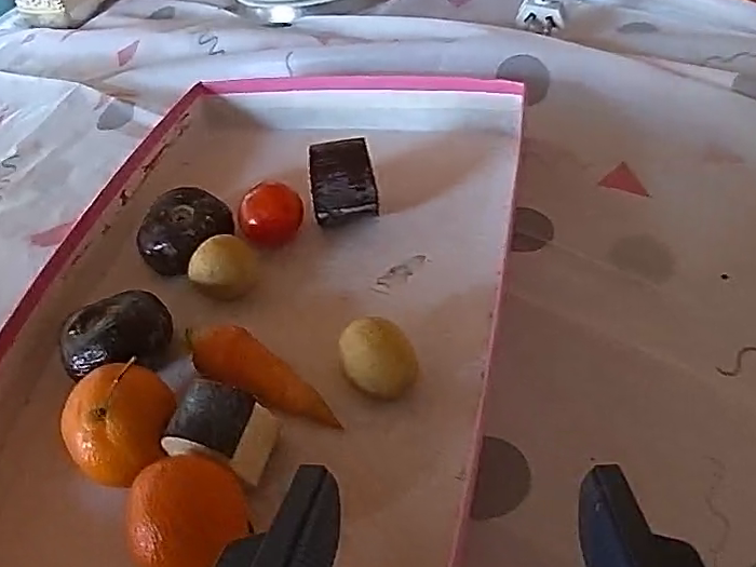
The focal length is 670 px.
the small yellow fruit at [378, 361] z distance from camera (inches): 8.5
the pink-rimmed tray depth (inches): 7.4
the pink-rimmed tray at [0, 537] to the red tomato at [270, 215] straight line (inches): 6.7
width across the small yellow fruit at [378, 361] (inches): 1.2
